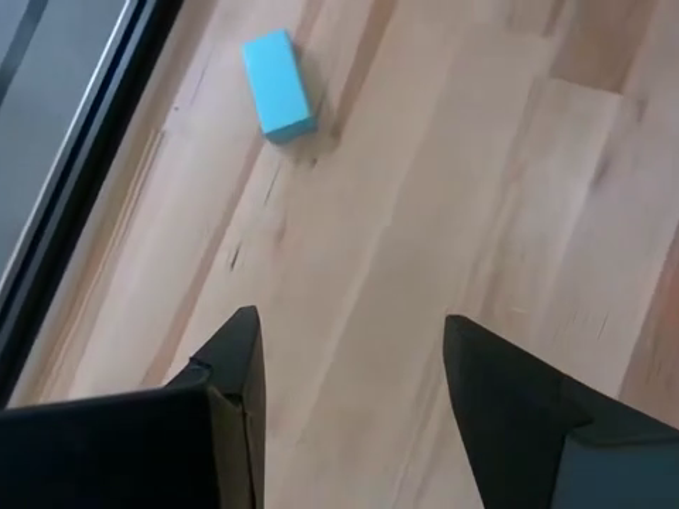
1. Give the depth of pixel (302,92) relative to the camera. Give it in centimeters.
Maybe 25.7 cm.
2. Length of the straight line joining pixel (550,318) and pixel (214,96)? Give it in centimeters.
I get 23.1 cm.
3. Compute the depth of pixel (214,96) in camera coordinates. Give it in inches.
Maybe 11.2 in.
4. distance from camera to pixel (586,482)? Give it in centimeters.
The depth is 5.2 cm.
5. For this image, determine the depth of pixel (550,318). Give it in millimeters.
That's 218 mm.
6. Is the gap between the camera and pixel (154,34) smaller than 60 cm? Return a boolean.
true
